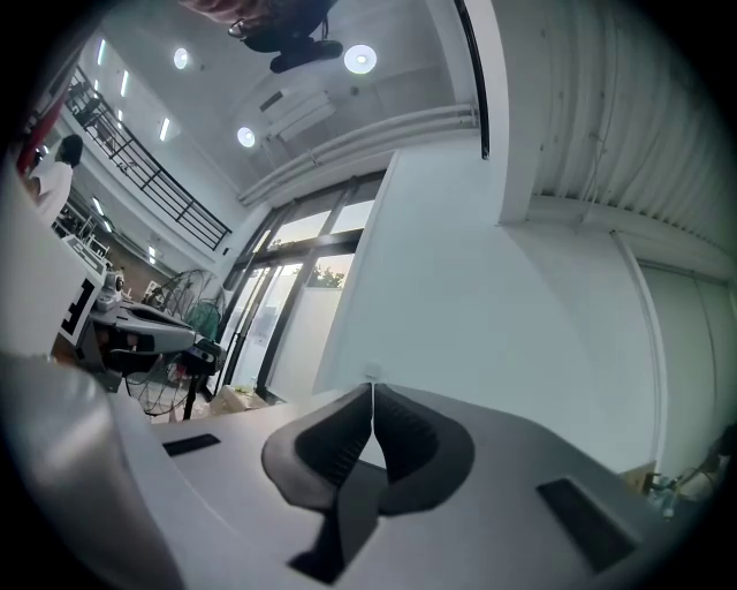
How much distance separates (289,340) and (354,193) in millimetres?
2654

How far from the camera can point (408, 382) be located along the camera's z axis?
0.91m

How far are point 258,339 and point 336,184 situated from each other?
3.34 metres

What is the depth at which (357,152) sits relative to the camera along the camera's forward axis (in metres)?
2.83

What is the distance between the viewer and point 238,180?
3848 mm

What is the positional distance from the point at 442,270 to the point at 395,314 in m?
0.45

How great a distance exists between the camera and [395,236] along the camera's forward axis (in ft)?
4.78

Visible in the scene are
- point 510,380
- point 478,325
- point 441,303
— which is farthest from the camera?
point 441,303

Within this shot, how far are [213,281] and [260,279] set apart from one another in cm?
189.5

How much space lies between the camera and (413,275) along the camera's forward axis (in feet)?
3.96

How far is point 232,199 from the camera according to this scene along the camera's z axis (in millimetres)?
4006

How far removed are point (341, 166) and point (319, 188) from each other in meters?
0.81

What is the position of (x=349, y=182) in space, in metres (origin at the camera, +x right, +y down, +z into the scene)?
(-0.447, -2.248, 3.031)

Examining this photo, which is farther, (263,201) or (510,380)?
(263,201)

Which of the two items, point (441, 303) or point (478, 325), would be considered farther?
point (441, 303)

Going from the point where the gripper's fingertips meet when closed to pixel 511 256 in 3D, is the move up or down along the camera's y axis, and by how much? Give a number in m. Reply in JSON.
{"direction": "up", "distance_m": 0.329}

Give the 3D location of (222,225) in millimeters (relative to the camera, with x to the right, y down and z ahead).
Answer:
(-4312, -2059, 3858)

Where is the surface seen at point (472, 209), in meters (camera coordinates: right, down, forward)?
(0.877, -0.763, 1.288)

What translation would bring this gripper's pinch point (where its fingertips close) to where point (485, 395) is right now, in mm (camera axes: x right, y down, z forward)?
(588, 457, 615)

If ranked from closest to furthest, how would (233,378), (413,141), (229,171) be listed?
(233,378) → (413,141) → (229,171)

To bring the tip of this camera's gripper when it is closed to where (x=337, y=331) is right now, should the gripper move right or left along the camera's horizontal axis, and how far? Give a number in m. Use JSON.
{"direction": "left", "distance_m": 0.239}

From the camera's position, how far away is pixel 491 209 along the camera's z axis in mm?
1212

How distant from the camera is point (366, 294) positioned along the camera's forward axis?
1.29 metres

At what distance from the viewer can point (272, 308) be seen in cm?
219.2

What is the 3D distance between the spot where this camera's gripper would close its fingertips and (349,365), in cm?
106.7

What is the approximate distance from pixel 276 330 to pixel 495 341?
2.14 meters

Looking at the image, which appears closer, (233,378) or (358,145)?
(233,378)
